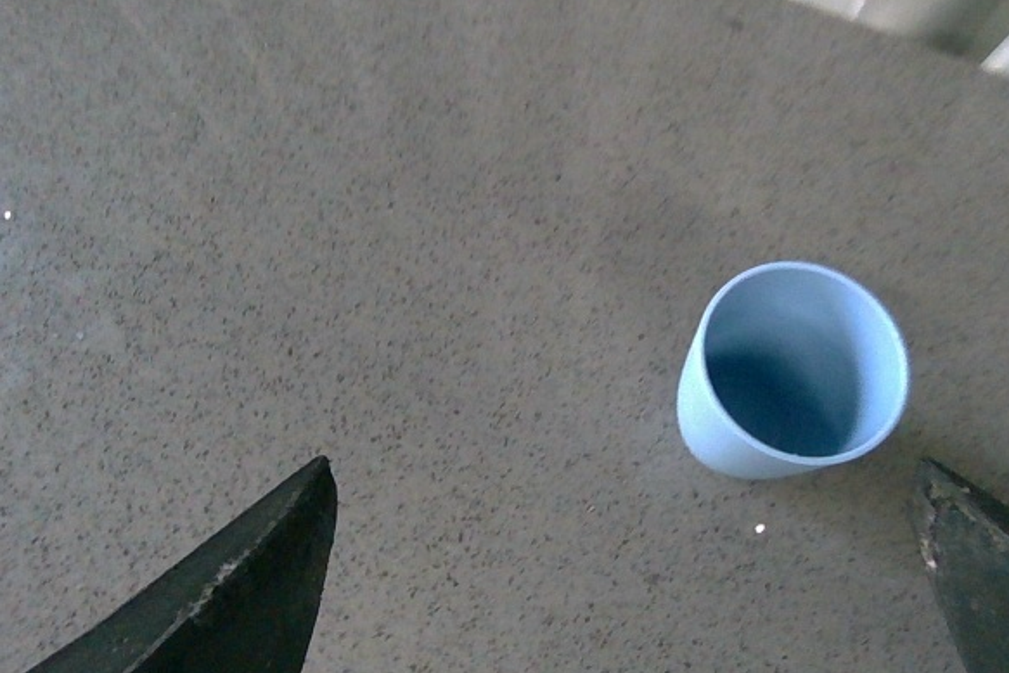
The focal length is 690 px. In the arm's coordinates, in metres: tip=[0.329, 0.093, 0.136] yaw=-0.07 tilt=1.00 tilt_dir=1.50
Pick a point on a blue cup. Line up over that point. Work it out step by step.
Blue cup: pixel (795, 369)
Spot straight below the gripper: (558, 619)
Error right in the image ≈ 0.109 m
Error up in the image ≈ 0.107 m
Image right, in the arm's axes = (cos(yaw), sin(yaw)) = (cos(-0.07), sin(-0.07)) = (0.998, -0.070)
Image up, in the arm's axes = (-sin(yaw), cos(yaw)) = (0.070, 0.998)
Move = error right × image right + error up × image up = 0.109 × (0.998, -0.070) + 0.107 × (0.070, 0.998) = (0.116, 0.099) m
Target = tip + move = (0.329, 0.093) + (0.116, 0.099) = (0.445, 0.192) m
Distance to move = √(0.116² + 0.099²) = 0.153 m
Lined up to begin with (within 0.02 m)? 0.153 ≥ 0.02, so no
